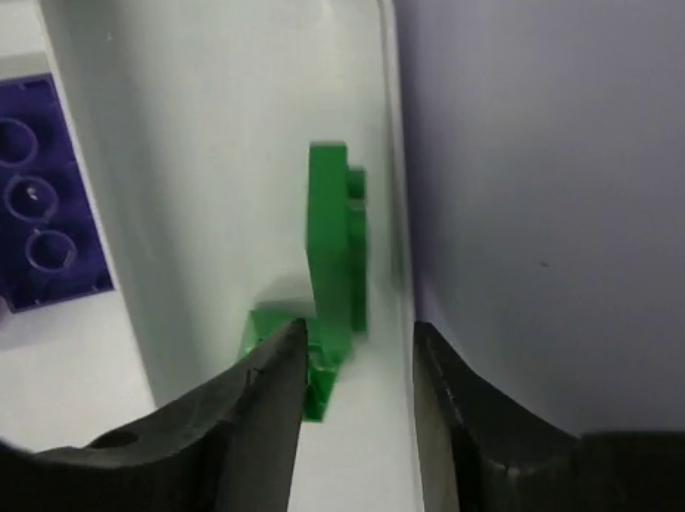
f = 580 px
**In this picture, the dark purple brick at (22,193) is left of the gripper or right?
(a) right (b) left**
b

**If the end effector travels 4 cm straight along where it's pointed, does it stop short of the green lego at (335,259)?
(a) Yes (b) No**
b

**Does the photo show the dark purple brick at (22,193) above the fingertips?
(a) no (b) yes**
b

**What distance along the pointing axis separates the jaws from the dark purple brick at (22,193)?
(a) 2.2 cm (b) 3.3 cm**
b

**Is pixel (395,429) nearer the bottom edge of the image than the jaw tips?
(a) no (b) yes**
b

